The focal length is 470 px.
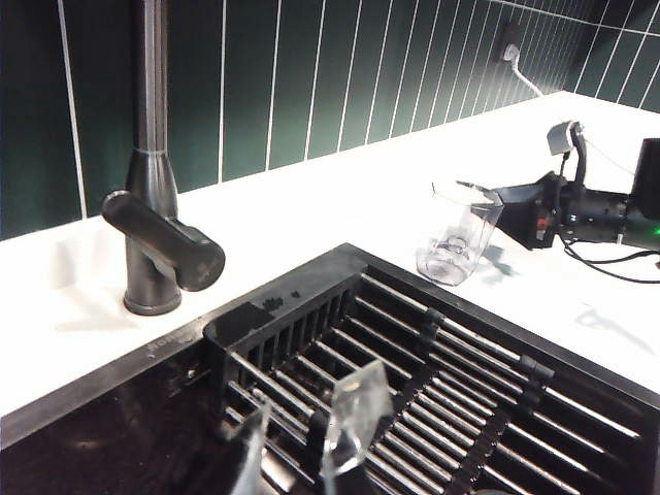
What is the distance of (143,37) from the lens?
31.2cm

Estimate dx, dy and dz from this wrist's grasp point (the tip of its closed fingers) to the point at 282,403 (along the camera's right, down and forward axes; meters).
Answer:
(-0.036, 0.085, 0.277)

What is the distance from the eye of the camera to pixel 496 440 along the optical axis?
43.2 centimetres

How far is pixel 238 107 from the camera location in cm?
51.4

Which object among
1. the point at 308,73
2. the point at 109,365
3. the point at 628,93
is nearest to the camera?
the point at 109,365

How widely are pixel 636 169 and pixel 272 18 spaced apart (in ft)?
1.36

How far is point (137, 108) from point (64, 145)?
93 mm

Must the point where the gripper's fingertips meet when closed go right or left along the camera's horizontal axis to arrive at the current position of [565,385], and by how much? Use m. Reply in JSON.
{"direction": "right", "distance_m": 0.220}

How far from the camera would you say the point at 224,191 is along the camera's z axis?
0.53 meters

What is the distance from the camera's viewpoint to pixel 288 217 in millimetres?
623

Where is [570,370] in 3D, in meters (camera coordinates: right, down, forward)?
(0.215, 0.113, 0.436)

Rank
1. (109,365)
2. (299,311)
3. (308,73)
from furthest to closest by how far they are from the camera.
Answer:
1. (308,73)
2. (299,311)
3. (109,365)

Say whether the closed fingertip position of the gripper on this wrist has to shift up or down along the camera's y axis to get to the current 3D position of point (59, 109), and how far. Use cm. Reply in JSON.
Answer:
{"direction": "up", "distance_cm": 14.6}

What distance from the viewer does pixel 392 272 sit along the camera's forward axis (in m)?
0.53

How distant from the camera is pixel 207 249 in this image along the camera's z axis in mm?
346

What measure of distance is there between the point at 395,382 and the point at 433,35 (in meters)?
0.61

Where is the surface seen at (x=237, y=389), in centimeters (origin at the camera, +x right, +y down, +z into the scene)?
(-8.5, 11.8, 39.3)

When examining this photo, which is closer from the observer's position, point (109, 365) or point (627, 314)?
point (109, 365)

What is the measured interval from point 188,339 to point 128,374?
0.05 metres

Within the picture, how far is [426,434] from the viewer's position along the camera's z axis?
0.43 meters

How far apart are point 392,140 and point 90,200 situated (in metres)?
0.55

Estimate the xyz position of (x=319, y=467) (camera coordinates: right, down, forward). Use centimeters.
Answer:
(-1.5, 16.5, 35.3)

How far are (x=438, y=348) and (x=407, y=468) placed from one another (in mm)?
134

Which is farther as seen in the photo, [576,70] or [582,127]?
[576,70]

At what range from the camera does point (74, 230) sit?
16.09 inches

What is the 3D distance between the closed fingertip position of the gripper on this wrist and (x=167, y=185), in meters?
0.31
